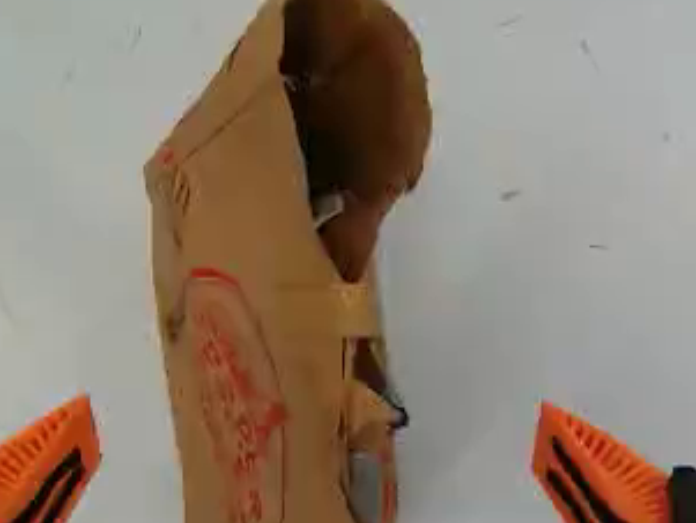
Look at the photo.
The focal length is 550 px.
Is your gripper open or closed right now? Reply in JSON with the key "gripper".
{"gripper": "open"}
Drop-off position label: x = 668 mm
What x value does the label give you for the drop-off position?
668 mm
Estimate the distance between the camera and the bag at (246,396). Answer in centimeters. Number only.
28.4
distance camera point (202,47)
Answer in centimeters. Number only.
50.4
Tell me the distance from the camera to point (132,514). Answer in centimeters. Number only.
49.1
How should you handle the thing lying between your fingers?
Grip it gently so it doesn't tear.
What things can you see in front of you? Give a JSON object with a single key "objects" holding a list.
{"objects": ["brown paper bag with red markings", "white surface", "orange gripper fingers"]}
